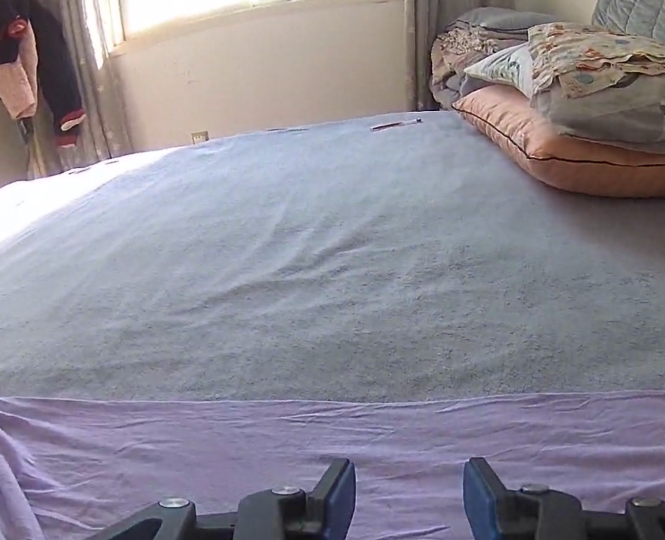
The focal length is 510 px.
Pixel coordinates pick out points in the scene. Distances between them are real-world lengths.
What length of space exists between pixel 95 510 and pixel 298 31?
240.5 centimetres

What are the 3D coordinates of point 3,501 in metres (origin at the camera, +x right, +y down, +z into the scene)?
(-0.265, 0.163, 0.307)

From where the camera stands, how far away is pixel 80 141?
2.369 metres

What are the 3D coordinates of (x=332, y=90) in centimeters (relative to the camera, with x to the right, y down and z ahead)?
(-2.0, -88.3, 241.7)

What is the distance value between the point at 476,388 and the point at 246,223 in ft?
1.622

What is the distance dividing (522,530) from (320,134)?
51.03 inches

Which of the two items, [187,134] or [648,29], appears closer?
[648,29]

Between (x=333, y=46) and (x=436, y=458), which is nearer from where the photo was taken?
(x=436, y=458)

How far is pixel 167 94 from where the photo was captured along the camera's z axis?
2.450m

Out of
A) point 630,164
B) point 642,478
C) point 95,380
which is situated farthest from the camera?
point 630,164

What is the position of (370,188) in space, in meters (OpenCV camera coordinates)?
(0.057, -0.129, 0.800)

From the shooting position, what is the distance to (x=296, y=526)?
85mm

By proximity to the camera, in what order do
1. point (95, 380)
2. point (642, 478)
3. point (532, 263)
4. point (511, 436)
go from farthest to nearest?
point (532, 263), point (95, 380), point (511, 436), point (642, 478)

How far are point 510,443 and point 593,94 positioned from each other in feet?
1.620

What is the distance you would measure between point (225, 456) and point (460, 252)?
0.337 metres

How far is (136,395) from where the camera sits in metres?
0.405

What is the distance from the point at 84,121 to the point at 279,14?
1092 millimetres

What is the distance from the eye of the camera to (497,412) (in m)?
0.314

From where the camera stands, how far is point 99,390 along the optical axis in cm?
41.8

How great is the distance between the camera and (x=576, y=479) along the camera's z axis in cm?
25.1

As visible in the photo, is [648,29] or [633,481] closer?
[633,481]

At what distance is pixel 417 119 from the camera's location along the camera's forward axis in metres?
1.332

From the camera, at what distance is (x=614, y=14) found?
3.709ft
